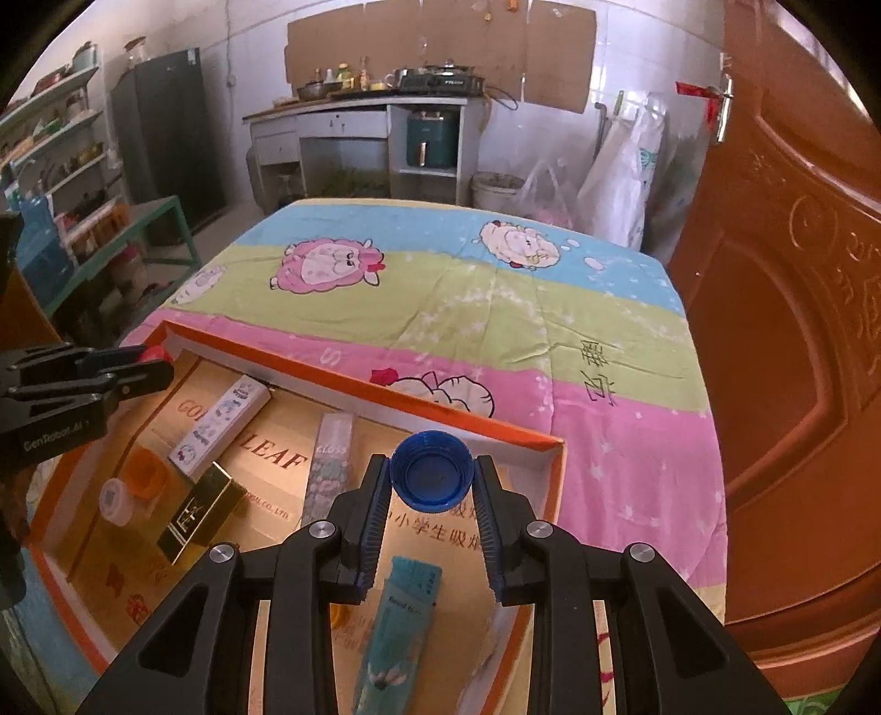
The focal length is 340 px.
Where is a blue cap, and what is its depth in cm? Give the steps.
Location: (433, 465)
Edges: (431, 430), (431, 512)
Span in the image = 512 - 430 = 82 px
Actual span: about 3.0 cm
Distance = focal length * actual span / span in the image = 340 * 3.0 / 82 = 12.4 cm
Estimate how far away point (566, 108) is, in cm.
123.2
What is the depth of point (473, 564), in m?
0.138
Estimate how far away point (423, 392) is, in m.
0.208
